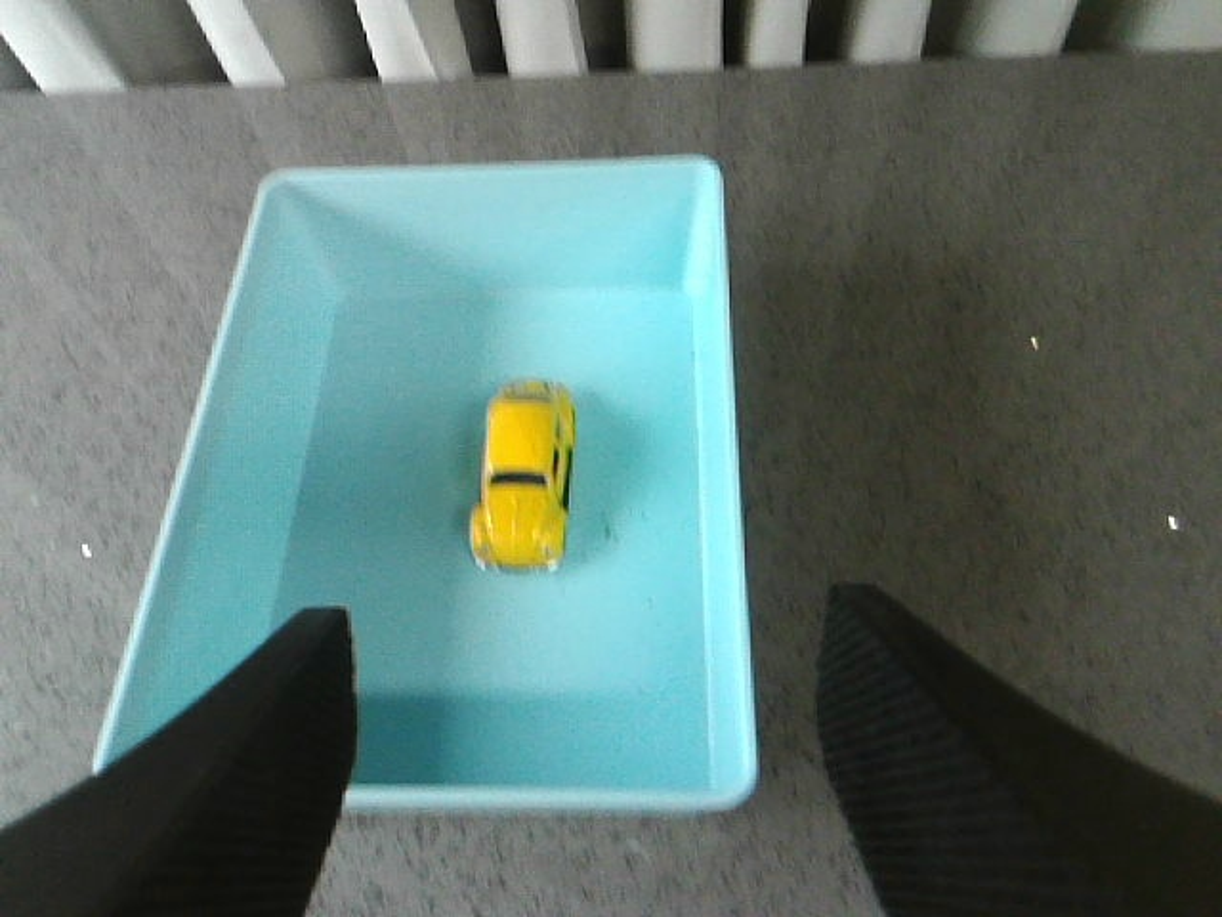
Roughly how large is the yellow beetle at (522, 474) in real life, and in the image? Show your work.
Physical size ≈ 9.6 cm
Edge pixels: (515, 569), (530, 380)
Size in pixels = √((530 − 515)² + (569 − 380)²) = 190 px
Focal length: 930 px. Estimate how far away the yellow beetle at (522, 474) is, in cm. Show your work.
Depth = focal length × physical size ÷ size in pixels = 930 × 9.6 ÷ 190 = 47.0 cm
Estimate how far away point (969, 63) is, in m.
0.66
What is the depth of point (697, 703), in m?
0.45
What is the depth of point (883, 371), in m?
0.54
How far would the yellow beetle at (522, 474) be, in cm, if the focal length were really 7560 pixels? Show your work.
Depth = focal length × physical size ÷ size in pixels = 7560 × 9.6 ÷ 190 = 382.0 cm
